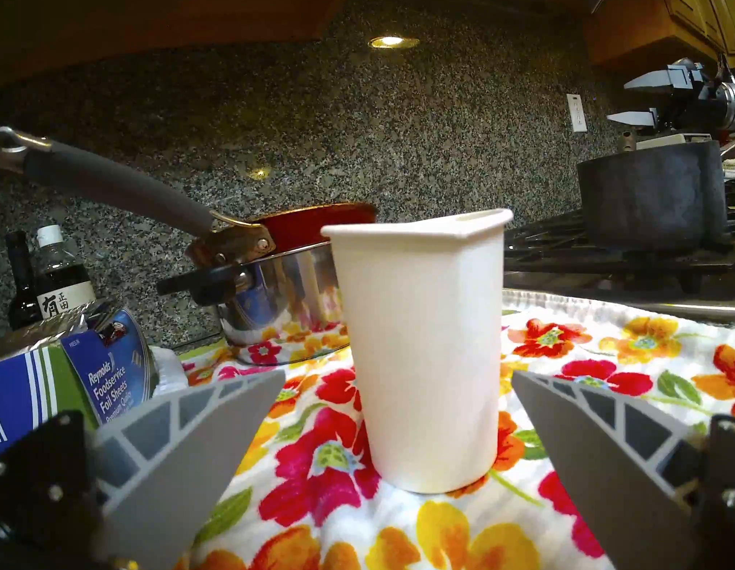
1. Which is further off, pixel (322, 185) or pixel (292, 271)? Answer in a sentence.
Between pixel (322, 185) and pixel (292, 271), the greater distance from the camera belongs to pixel (322, 185).
2. Distance from pixel (292, 271) to pixel (497, 464)? Answer in a sentence.
A straight line from pixel (497, 464) to pixel (292, 271) would be 8.8 inches long.
3. how far between pixel (150, 382) and pixel (322, 185)
Answer in a sentence.
Pixel (322, 185) lies at a distance from pixel (150, 382) of about 16.9 inches.
4. how far pixel (339, 346) from pixel (208, 240)
Answer in a sentence.
The 3D distance between pixel (339, 346) and pixel (208, 240) comes to 5.9 inches.
5. In this photo, does pixel (150, 382) lie less than 16 inches from the point the shot was taken from?
yes
6. What distance separates pixel (339, 346) from the camera? Answer in a sentence.
The range from the camera to pixel (339, 346) is 13.4 inches.
